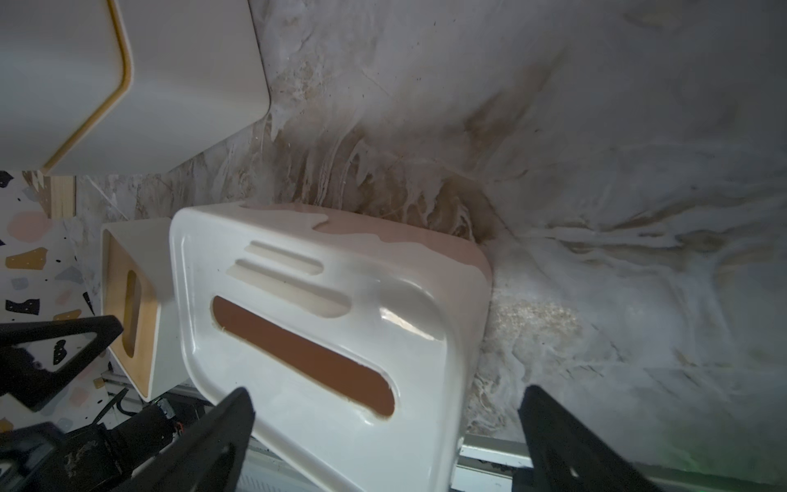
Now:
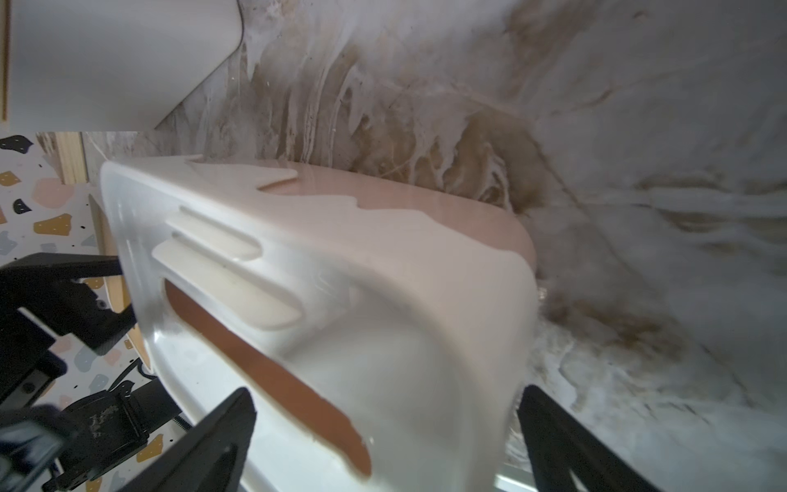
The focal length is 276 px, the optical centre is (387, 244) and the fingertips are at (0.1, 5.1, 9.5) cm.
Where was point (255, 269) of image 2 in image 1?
[314, 281]
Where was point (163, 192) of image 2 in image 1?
[239, 230]
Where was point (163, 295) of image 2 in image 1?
[210, 311]
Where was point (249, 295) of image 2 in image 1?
[310, 298]
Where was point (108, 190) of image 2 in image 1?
[178, 229]
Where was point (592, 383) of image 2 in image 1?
[534, 359]
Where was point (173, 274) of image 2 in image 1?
[236, 291]
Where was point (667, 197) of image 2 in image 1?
[563, 233]
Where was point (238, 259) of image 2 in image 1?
[307, 274]
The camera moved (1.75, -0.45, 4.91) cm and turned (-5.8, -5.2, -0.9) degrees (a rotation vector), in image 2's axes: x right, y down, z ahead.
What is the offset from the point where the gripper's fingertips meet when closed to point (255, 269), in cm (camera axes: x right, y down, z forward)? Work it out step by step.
Same point in image 1: (314, 281)
Lens distortion: small
With the camera's turn undone = (314, 281) rotated by (5.8, 5.2, 0.9) degrees = (340, 251)
Parallax in x = 340 - 255 = 85 px
Pixels from centre = 340 - 387 = -47 px
Depth = (focal length × move right - pixels from centre × move ahead) / parallax = (276 × 1.75 - (-47) × 4.91) / 85 = (483 - (-230.77)) / 85 = 713.77 / 85 = 8.4 cm
Right of the camera = (x - centre x) × depth / focal length = (255 - 387) × 8.4 / 276 = -4.0 cm
Down from the camera = (y - centre y) × depth / focal length = (269 - 244) × 8.4 / 276 = 0.8 cm
Offset = (right, down, depth) - fingertips = (-4.0, 0.8, 8.4) - (0.1, 5.1, 9.5) = (-4.1, -4.3, -1.1) cm
Between the fingers? no
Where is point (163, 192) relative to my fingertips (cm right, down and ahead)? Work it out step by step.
Same point in image 1: (239, 230)
Lens distortion: small
With the camera's turn undone = (239, 230) rotated by (5.8, 5.2, 0.9) degrees = (269, 201)
Parallax in x = 269 - 163 = 106 px
Pixels from centre = 269 - 387 = -118 px
Depth = (focal length × move right - pixels from centre × move ahead) / parallax = (276 × 1.75 - (-118) × 4.91) / 106 = (483 - (-579.38)) / 106 = 1062.38 / 106 = 10.0 cm
Right of the camera = (x - centre x) × depth / focal length = (163 - 387) × 10.0 / 276 = -8.1 cm
Down from the camera = (y - centre y) × depth / focal length = (192 - 244) × 10.0 / 276 = -1.9 cm
Offset = (right, down, depth) - fingertips = (-8.1, -1.9, 10.0) - (0.1, 5.1, 9.5) = (-8.2, -7.0, 0.5) cm
Between the fingers? no
